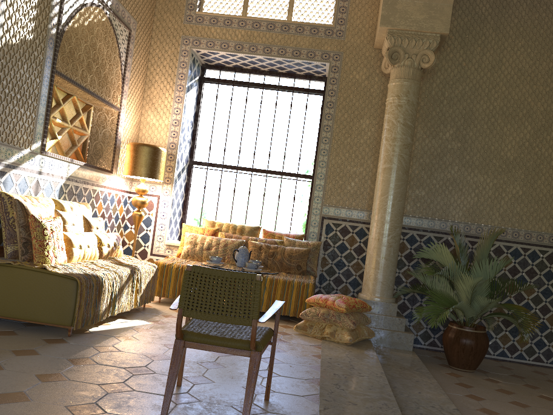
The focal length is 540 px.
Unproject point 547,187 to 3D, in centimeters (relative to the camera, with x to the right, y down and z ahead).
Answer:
(519, -38, 1021)

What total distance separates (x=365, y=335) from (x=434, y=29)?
540cm

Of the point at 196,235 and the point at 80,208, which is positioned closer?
the point at 80,208

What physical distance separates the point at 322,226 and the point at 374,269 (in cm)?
151

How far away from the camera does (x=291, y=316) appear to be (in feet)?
30.2

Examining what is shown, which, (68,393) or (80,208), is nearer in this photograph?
(68,393)

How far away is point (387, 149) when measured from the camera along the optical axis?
9.67 metres

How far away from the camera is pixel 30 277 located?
6242 millimetres

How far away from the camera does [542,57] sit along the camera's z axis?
1035 centimetres

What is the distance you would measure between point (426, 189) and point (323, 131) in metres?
2.31

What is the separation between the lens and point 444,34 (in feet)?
31.2

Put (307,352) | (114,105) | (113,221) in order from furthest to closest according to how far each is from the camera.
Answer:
(113,221) → (114,105) → (307,352)

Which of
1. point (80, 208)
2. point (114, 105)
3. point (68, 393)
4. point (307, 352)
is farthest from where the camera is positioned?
point (114, 105)

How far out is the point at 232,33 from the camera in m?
10.9

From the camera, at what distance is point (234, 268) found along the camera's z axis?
723 cm

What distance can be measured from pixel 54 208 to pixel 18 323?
1.67 metres

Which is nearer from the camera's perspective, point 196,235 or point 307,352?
point 307,352

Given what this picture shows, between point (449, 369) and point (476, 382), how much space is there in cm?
73

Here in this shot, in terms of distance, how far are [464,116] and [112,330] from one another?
754 cm

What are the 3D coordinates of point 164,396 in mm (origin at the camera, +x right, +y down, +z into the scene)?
(-892, 1505, 4226)

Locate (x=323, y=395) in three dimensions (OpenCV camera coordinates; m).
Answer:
(0.46, 1.87, 5.26)

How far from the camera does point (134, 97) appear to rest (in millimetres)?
10555

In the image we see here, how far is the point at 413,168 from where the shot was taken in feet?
34.3
